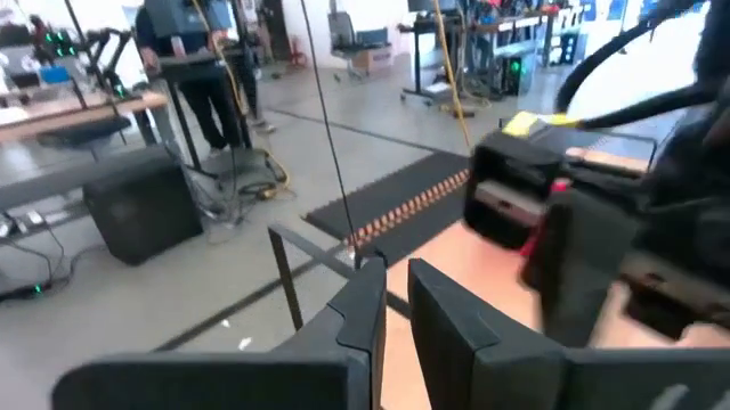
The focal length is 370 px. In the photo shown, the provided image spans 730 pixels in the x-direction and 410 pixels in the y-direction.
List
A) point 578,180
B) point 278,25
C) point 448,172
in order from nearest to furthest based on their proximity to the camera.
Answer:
point 578,180 → point 448,172 → point 278,25

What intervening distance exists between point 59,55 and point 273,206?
1.638 metres

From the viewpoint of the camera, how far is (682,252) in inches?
5.64

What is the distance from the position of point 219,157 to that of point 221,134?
255mm

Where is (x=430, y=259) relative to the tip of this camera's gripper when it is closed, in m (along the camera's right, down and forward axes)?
(0.075, 0.050, 0.391)

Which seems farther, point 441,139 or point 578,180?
point 441,139

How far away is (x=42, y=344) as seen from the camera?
5.785 ft

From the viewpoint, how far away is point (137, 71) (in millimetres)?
2637

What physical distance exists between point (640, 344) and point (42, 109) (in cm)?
283.0

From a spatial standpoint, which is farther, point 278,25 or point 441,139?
point 278,25

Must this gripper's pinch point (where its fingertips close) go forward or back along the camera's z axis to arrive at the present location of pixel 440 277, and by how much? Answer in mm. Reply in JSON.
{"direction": "back", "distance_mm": 20}

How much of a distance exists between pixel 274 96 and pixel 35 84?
389.4 cm

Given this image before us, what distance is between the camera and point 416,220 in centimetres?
245.1

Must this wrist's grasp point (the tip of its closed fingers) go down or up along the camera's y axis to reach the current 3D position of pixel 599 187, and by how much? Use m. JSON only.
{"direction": "up", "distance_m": 0.028}

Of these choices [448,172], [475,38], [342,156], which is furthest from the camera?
[475,38]

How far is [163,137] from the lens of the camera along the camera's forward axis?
2.572 meters

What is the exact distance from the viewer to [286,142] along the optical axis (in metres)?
4.128

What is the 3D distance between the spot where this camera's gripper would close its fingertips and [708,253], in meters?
0.123

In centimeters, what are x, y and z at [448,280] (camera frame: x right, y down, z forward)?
(1.9, 1.7, 8.7)

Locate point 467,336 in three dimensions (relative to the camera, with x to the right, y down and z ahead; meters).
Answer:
(0.018, 0.023, 0.066)

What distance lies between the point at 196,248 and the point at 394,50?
487.6 cm

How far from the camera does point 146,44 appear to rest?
2.684 m

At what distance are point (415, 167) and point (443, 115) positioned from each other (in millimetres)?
1604

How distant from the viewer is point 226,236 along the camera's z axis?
8.212 feet

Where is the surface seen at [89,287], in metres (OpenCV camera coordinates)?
(-1.632, 0.463, 2.135)

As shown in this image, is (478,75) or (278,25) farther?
(278,25)

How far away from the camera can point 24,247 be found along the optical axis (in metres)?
2.568
